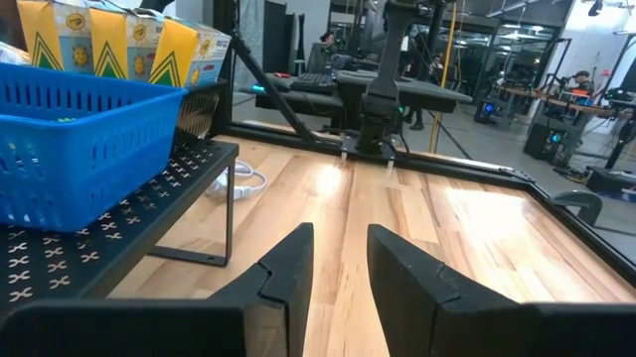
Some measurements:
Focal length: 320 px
Relative to the hand, does the blue basket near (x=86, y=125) fall on the left or right?
left
Tell me the distance from the viewpoint to the blue basket. No need to be exact. Spell it out.
one hundred twenty-eight millimetres
How far above or below the gripper's pointing line is the blue basket in the wrist camera image? No need to be exact. Spell it out.
up by thirty-one millimetres
